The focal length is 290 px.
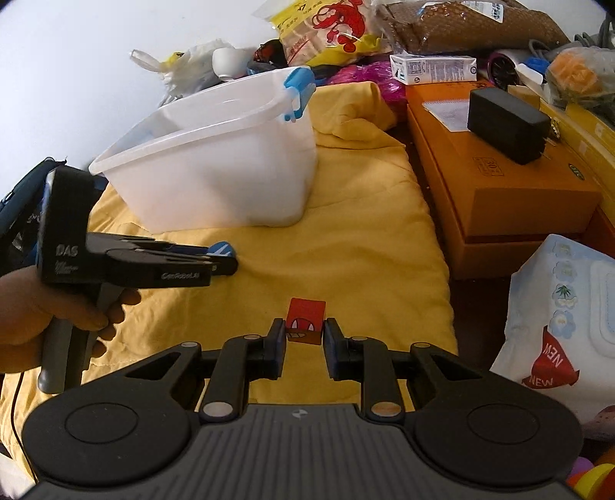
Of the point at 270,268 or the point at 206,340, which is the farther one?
the point at 270,268

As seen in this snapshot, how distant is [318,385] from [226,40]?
2.610 feet

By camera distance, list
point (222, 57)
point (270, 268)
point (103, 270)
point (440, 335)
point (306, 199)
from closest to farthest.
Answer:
point (103, 270) → point (440, 335) → point (270, 268) → point (306, 199) → point (222, 57)

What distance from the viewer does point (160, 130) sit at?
38.4 centimetres

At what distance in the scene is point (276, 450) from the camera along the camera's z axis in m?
0.045

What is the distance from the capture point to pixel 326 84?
0.479 metres

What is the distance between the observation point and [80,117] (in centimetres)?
73.8

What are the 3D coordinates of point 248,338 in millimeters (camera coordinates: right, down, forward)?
(-20, 27, 95)

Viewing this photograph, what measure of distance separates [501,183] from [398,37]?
0.916ft

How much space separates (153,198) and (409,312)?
30.8 centimetres

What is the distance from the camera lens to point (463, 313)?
0.206 m

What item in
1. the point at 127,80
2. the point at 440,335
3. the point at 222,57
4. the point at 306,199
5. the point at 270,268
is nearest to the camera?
the point at 440,335

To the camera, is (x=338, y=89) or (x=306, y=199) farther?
(x=338, y=89)

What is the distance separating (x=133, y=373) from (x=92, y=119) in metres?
1.163

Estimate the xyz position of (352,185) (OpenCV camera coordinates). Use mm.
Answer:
(54, -86, 327)

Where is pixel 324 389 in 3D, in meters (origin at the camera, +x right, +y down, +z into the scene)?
(0.013, 0.092, 0.189)

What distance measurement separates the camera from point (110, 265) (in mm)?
147

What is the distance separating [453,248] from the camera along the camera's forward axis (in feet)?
0.750

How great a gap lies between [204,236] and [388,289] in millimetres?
227

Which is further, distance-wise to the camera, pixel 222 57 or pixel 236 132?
pixel 222 57

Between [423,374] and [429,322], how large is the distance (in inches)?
5.47

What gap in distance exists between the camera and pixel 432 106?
9.77 inches

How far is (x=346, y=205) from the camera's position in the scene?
0.306 metres
